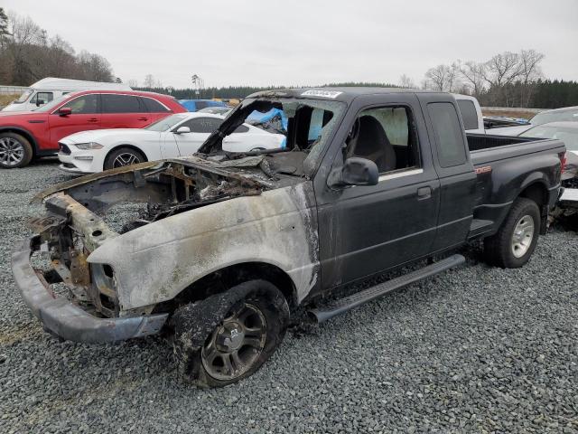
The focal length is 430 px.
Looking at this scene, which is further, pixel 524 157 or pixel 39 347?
pixel 524 157

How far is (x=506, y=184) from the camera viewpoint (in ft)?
13.9

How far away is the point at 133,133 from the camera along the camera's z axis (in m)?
8.44

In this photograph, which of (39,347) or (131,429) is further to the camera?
(39,347)

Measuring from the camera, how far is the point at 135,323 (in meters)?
2.40

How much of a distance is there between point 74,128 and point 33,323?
8035 millimetres

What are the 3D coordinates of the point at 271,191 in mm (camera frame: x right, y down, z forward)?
(-116, -169, 2807)

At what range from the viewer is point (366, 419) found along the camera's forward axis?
254 centimetres

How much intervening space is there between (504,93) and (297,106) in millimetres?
64034

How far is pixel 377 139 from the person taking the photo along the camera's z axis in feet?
11.9

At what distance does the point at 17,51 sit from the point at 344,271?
203ft

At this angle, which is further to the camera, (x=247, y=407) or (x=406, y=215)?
(x=406, y=215)

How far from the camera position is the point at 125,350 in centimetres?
317

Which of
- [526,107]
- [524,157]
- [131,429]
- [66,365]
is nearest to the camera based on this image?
[131,429]

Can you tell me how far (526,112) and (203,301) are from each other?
5064cm

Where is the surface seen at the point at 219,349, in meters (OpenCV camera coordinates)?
(-0.45, 0.84, 2.72)

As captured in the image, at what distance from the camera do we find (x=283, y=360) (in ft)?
10.1

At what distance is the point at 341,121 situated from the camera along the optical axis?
3074 millimetres

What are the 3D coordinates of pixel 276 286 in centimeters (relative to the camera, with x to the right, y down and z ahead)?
(-9, 49, 305)

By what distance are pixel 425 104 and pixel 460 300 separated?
1.84m

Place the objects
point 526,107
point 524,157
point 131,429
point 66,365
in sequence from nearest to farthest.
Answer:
point 131,429 < point 66,365 < point 524,157 < point 526,107

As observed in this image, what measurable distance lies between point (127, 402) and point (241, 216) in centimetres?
135

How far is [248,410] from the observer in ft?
8.53
